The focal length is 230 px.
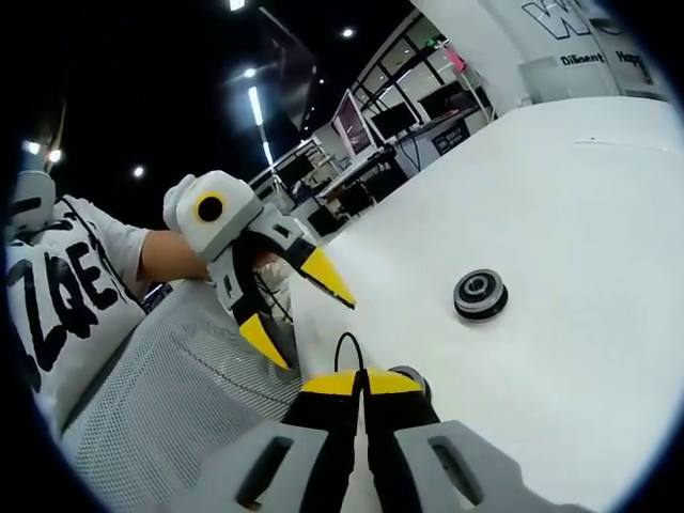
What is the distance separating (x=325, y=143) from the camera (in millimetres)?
4841

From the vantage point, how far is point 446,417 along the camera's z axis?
0.109 metres

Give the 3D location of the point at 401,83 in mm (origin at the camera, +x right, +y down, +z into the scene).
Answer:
(860, -3149, 2991)

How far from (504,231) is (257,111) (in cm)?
354.6

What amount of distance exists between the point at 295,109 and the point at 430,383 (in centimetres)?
103.8

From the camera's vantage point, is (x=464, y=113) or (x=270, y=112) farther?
(x=270, y=112)

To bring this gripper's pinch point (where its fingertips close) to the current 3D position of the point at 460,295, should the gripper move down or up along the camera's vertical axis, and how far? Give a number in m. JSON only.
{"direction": "up", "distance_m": 0.036}

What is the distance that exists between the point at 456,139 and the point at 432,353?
2234 mm

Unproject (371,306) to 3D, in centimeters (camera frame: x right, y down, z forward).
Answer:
(2.2, 5.0, 25.8)

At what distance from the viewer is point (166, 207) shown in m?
0.159

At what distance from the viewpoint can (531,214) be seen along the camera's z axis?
0.190 metres

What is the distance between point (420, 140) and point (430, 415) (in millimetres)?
2165

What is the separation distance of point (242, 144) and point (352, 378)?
4.615 meters

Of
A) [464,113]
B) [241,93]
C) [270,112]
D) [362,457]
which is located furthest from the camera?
[270,112]

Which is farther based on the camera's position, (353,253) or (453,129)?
(453,129)

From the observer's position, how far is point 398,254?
0.315m

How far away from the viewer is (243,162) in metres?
4.049

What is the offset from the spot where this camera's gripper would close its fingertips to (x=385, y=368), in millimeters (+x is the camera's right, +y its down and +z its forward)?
(24, 26, 49)

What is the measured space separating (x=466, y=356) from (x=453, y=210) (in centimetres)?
24.2

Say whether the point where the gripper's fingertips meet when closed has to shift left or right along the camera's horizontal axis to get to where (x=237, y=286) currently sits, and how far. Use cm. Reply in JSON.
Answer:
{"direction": "left", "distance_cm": 10.0}

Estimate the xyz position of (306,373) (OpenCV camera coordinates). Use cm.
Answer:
(-5.2, 12.4, 22.9)

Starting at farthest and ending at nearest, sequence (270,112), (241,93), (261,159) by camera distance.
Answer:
(261,159) > (270,112) > (241,93)

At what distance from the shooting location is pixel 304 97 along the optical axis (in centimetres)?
63.9

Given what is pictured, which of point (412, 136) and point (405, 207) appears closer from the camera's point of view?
point (405, 207)

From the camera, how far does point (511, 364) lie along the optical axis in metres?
0.107

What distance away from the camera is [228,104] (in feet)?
7.486

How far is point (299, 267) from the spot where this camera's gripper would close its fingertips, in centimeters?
8.2
